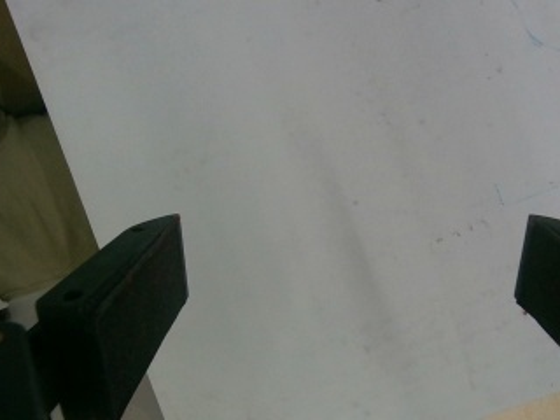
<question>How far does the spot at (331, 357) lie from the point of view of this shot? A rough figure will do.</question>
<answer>24 centimeters</answer>
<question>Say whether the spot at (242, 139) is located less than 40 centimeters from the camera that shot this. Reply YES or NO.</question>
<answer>YES</answer>
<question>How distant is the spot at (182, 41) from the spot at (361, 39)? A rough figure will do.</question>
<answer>11 centimeters</answer>
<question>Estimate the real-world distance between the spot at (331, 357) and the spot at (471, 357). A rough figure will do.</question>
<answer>9 centimeters</answer>
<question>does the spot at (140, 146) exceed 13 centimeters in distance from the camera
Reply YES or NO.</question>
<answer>YES</answer>
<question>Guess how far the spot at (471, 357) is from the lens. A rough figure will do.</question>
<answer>23 centimeters</answer>
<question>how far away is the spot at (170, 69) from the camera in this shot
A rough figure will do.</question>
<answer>25 centimeters</answer>
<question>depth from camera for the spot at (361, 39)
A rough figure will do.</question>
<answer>24 centimeters</answer>
